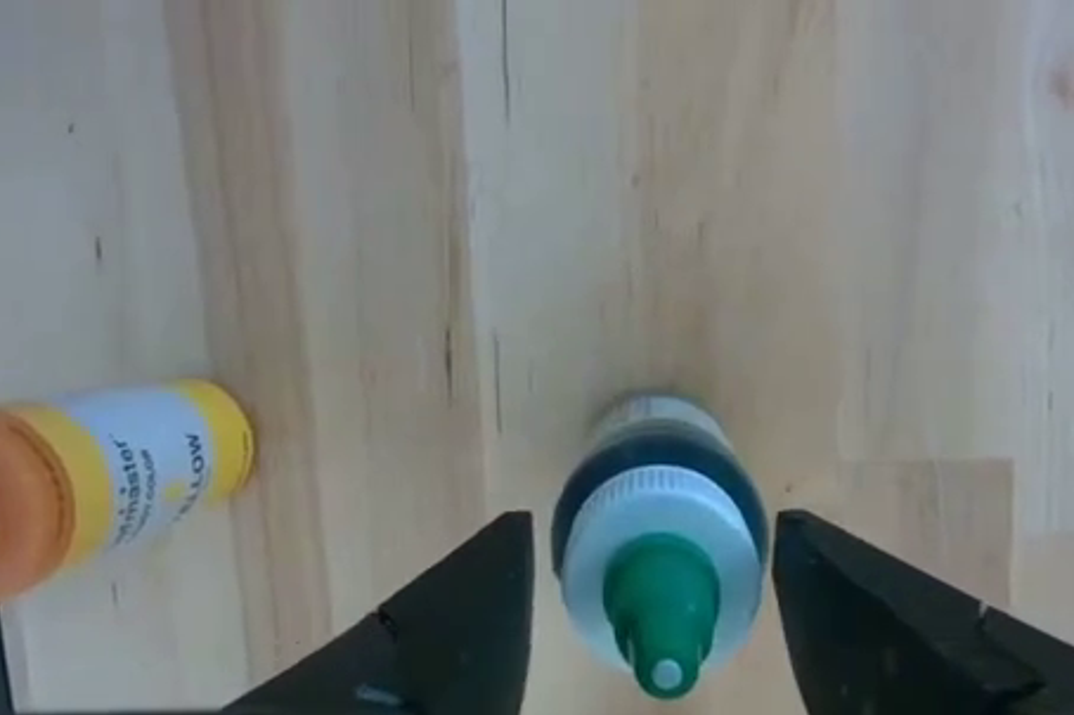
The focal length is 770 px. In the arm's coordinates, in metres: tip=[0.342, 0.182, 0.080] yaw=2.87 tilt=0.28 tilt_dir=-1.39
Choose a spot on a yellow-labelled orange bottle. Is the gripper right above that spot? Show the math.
Yellow-labelled orange bottle: at (93, 465)
Going straight down, the gripper lands at: (673, 554)
Gap right in the picture ≈ -0.110 m
Gap up in the picture ≈ 0.006 m
Picture right, in the arm's axes = (cos(yaw), sin(yaw)) = (cos(2.87), sin(2.87)) = (-0.963, 0.268)
Picture up, in the arm's axes = (-sin(yaw), cos(yaw)) = (-0.268, -0.963)
Move = gap right × picture right + gap up × picture up = -0.110 × (-0.963, 0.268) + 0.006 × (-0.268, -0.963) = (0.104, -0.035) m
Target = tip + move = (0.342, 0.182) + (0.104, -0.035) = (0.446, 0.147) m
Distance to move = √(0.104² + (-0.035)²) = 0.110 m
Lined up (within 0.02 m)? 0.110 ≥ 0.02, so no
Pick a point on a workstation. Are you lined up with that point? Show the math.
Workstation: at (940, 228)
Going straight down, the gripper lands at: (673, 554)
Gap right in the picture ≈ 0.061 m
Gap up in the picture ≈ 0.057 m
Picture right, in the arm's axes = (cos(yaw), sin(yaw)) = (cos(2.87), sin(2.87)) = (-0.963, 0.268)
Picture up, in the arm's axes = (-sin(yaw), cos(yaw)) = (-0.268, -0.963)
Move = gap right × picture right + gap up × picture up = 0.061 × (-0.963, 0.268) + 0.057 × (-0.268, -0.963) = (-0.074, -0.039) m
Target = tip + move = (0.342, 0.182) + (-0.074, -0.039) = (0.268, 0.143) m
Distance to move = √((-0.074)² + (-0.039)²) = 0.084 m
Lined up (within 0.02 m)? 0.084 ≥ 0.02, so no
